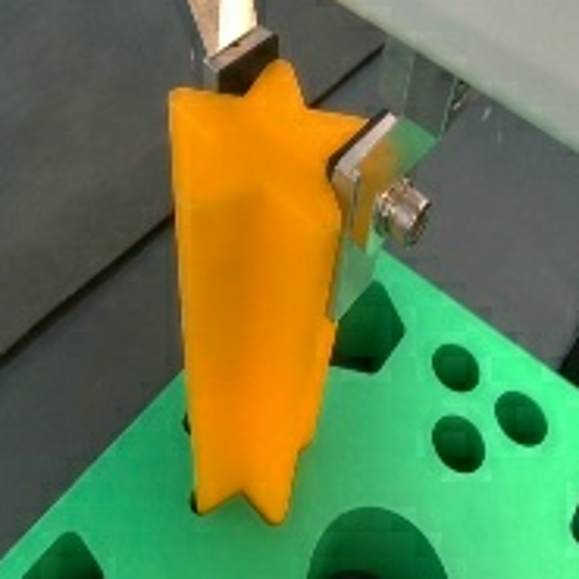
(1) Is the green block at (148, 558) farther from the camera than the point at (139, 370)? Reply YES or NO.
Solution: NO
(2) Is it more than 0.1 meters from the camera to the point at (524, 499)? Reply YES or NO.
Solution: YES
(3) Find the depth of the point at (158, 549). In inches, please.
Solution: Close to 7.1 inches.
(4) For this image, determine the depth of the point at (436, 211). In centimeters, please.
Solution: It's 38.1 centimeters away.
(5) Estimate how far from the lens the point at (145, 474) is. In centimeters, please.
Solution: I'd estimate 19.8 centimeters.
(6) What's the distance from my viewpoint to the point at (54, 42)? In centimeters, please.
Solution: Close to 32.0 centimeters.
